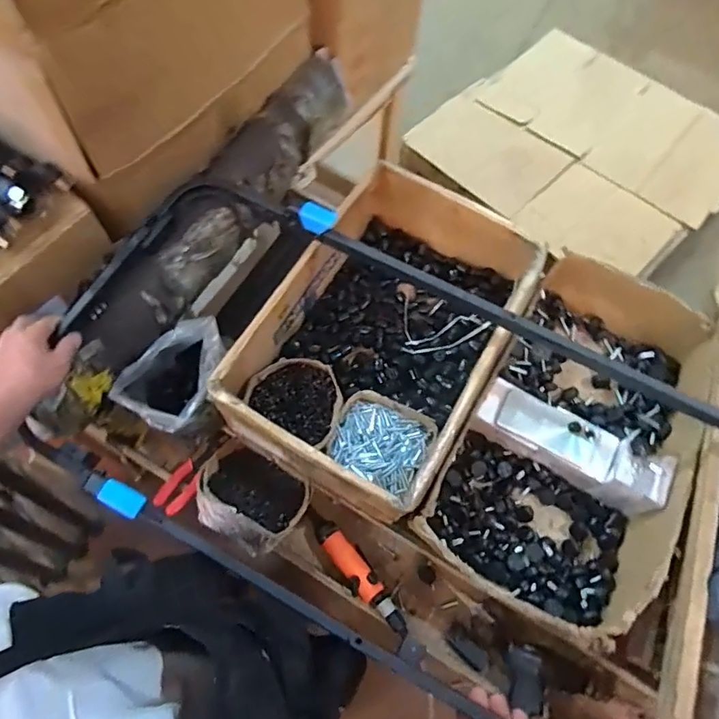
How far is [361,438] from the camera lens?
83.3cm

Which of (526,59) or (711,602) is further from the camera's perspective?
(526,59)

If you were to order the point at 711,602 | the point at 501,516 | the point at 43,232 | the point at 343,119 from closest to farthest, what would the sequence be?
the point at 711,602 < the point at 43,232 < the point at 501,516 < the point at 343,119

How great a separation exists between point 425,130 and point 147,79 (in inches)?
54.88

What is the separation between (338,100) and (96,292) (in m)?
0.639

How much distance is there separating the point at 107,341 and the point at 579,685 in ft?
2.886

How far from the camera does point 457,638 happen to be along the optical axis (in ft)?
2.646

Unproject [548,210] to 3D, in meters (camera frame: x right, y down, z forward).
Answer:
(0.680, -0.537, 1.861)

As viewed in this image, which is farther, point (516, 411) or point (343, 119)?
point (343, 119)

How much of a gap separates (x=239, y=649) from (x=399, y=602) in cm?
45.3

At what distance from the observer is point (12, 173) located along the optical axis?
0.723 meters

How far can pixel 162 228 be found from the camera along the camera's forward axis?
0.809 metres

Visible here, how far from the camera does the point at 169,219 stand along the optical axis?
0.813 m

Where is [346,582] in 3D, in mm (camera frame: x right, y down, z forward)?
(-20, 354, 819)

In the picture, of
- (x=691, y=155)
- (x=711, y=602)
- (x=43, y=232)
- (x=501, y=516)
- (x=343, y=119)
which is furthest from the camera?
(x=691, y=155)

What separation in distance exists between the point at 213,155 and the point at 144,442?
0.520 metres

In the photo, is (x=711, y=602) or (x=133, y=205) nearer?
(x=711, y=602)

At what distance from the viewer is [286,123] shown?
948mm

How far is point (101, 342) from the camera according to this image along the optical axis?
30.11 inches

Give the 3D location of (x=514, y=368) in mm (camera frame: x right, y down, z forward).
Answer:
(277, 16, 921)

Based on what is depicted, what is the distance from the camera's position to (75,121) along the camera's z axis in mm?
693

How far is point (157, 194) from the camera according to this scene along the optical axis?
2.694ft

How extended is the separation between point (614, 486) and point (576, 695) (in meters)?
0.329
